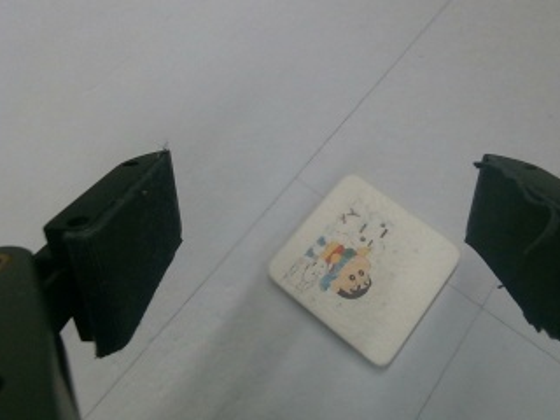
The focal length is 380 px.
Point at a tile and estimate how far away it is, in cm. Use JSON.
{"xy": [504, 382], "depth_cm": 13.5}
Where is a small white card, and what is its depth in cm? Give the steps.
Location: (364, 265)
Edge pixels: (307, 220), (424, 312)
Size in pixels = √((424 - 307)² + (312 - 220)²) = 149 px
Physical size ≈ 5.6 cm
Depth = focal length · physical size / size in pixels = 380 · 5.6 / 149 = 14.3 cm
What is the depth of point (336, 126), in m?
0.178
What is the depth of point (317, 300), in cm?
14.3
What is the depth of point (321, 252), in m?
0.150
